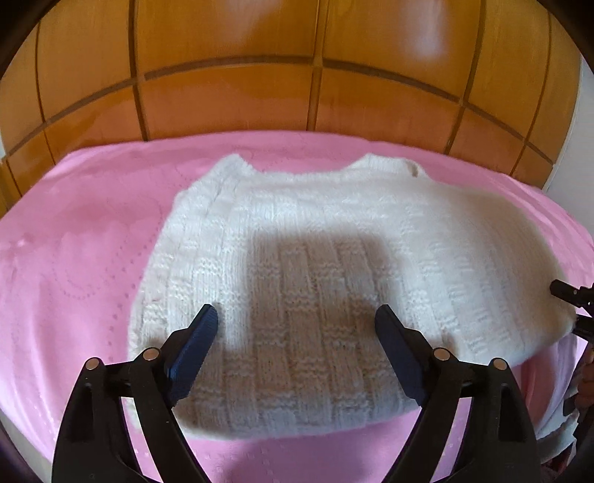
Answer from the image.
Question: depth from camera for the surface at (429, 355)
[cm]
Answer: 7 cm

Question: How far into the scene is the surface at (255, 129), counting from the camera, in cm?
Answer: 45 cm

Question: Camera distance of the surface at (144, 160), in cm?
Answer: 33 cm

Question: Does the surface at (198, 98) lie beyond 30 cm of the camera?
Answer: yes

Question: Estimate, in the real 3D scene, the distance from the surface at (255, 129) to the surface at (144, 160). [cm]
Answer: 24 cm

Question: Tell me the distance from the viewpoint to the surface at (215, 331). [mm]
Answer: 103 mm

